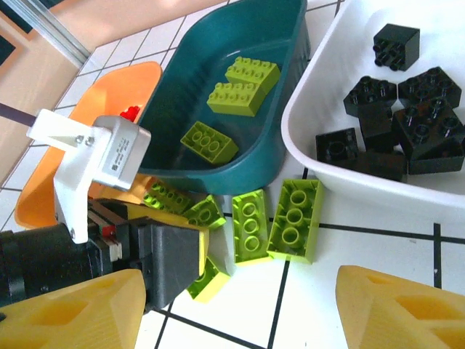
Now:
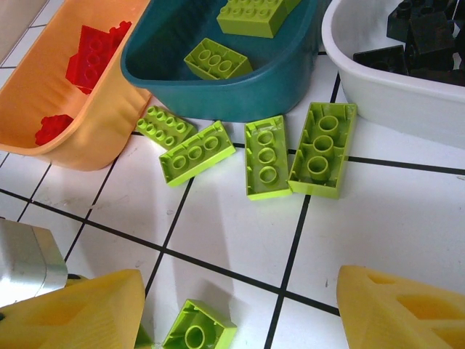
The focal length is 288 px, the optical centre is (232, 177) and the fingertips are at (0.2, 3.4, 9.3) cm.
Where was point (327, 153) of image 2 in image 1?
[298, 224]
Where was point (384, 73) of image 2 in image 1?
[334, 167]
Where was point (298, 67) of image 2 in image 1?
[272, 149]
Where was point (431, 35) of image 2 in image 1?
[373, 122]
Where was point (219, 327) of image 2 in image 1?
out of view
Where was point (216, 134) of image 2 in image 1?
[209, 206]
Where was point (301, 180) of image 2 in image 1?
[277, 250]
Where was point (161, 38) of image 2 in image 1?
[162, 121]
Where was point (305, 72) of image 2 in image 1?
[279, 150]
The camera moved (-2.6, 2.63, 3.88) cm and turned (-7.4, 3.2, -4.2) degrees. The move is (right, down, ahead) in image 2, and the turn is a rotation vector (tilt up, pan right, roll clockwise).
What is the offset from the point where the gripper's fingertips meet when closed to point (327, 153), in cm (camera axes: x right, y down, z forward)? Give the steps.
In image 1: (298, 224)
Lens distortion: small
With the camera's turn undone = (298, 224) rotated by (7.4, -3.2, 4.2) degrees = (278, 190)
Parallax in x = 278 - 327 = -49 px
Pixels from centre = 278 - 232 = 46 px
Depth = (focal length × move right - pixels from centre × move ahead) / parallax = (288 × (-2.6) - 46 × 3.88) / (-49) = (-748.8 - 178.48) / (-49) = -927.28 / (-49) = 18.9 cm
Right of the camera = (x - centre x) × depth / focal length = (327 - 232) × 18.9 / 288 = 6.2 cm
Down from the camera = (y - centre y) × depth / focal length = (153 - 177) × 18.9 / 288 = -1.6 cm
From the fingertips = (right, down, depth) - fingertips = (6.2, -1.6, 18.9) - (0.2, 3.4, 9.3) = (6.0, -5.0, 9.6) cm
If I closed now, would that point be between the fingertips? no
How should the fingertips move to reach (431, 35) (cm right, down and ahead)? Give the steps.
In image 1: (373, 122)
Lens distortion: small
With the camera's turn undone = (373, 122) rotated by (7.4, -3.2, 4.2) degrees = (363, 94)
Parallax in x = 363 - 431 = -68 px
Pixels from centre = 363 - 232 = 131 px
Depth = (focal length × move right - pixels from centre × move ahead) / parallax = (288 × (-2.6) - 131 × 3.88) / (-68) = (-748.8 - 508.28) / (-68) = -1257.08 / (-68) = 18.5 cm
Right of the camera ≈ 13.0 cm
Down from the camera ≈ -9.2 cm
From the fingertips = (right, down, depth) - fingertips = (13.0, -9.2, 18.5) - (0.2, 3.4, 9.3) = (12.8, -12.6, 9.2) cm
If I closed now, would that point be between the fingertips? no
